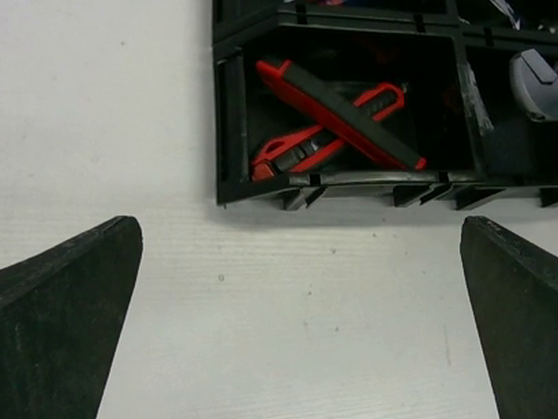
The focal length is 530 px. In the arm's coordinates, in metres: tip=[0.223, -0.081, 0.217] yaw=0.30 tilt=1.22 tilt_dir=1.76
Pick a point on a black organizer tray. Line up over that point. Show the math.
Black organizer tray: at (435, 41)
Going straight down, the gripper lands at: (212, 294)
Error right in the picture ~ 0.144 m
Error up in the picture ~ 0.177 m
Picture right, in the arm's axes = (cos(yaw), sin(yaw)) = (cos(0.30), sin(0.30)) = (0.955, 0.296)
Picture up, in the arm's axes = (-sin(yaw), cos(yaw)) = (-0.296, 0.955)
Move = error right * picture right + error up * picture up = 0.144 * (0.955, 0.296) + 0.177 * (-0.296, 0.955) = (0.085, 0.212) m
Target = tip + move = (0.223, -0.081) + (0.085, 0.212) = (0.308, 0.131) m
Distance to move = sqrt(0.085**2 + 0.212**2) = 0.228 m
Lined up before the move (within 0.02 m)? 0.228 >= 0.02, so no
